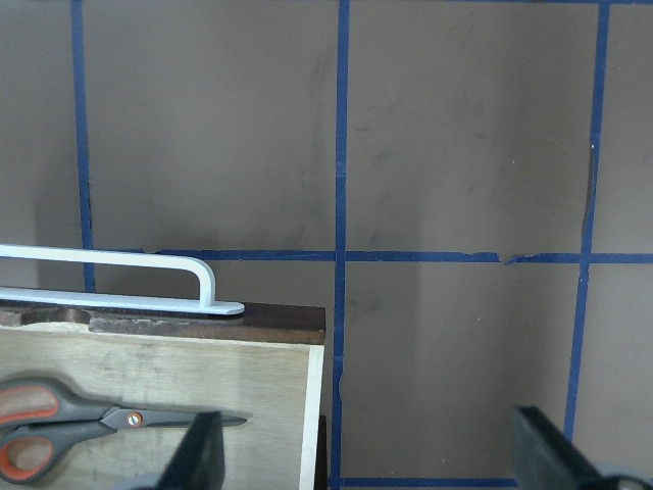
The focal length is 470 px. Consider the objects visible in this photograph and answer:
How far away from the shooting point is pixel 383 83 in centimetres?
43.6

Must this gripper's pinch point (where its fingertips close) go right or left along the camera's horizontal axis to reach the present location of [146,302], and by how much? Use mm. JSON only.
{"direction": "left", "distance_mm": 131}

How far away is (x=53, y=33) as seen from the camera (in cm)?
42.9

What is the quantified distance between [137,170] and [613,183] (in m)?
0.45

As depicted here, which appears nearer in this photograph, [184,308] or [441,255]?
[184,308]

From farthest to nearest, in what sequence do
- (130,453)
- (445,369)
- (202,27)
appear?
(445,369) → (202,27) → (130,453)

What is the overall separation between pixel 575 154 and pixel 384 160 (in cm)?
18.1

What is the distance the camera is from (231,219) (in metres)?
0.45

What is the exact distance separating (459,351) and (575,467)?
37.2 centimetres

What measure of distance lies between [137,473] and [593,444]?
43.9cm

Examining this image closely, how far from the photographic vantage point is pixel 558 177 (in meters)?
0.45

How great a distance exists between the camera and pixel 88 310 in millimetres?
292

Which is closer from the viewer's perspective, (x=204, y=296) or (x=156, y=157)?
(x=204, y=296)

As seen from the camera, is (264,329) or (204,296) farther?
(204,296)

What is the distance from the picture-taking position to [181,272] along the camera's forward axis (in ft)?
1.51

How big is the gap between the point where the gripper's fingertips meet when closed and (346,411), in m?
0.34

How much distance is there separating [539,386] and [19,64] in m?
0.59

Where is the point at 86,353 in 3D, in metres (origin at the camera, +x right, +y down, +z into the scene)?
(-0.181, 0.082, 0.346)

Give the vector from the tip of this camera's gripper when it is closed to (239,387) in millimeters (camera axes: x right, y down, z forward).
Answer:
(-80, 48, 190)

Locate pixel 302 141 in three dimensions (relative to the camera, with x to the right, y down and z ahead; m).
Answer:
(-0.028, -0.095, 0.443)

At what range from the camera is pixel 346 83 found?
17.16 inches

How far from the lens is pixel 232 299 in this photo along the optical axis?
465 mm

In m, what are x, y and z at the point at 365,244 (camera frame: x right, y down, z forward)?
(0.032, 0.002, 0.457)

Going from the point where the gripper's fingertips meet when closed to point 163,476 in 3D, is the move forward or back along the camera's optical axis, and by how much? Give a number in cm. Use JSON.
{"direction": "back", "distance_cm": 4.9}

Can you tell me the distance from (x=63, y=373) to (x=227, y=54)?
30.0 cm

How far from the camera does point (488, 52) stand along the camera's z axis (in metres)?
0.43

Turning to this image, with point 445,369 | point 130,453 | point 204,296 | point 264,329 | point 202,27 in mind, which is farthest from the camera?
point 445,369
